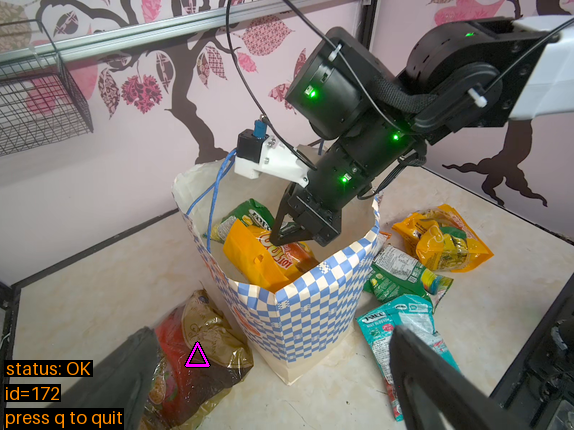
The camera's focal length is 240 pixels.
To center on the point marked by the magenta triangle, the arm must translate left.
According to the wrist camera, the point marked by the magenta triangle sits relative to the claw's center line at 29 centimeters down.
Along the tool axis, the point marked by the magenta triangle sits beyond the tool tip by 18 centimeters.
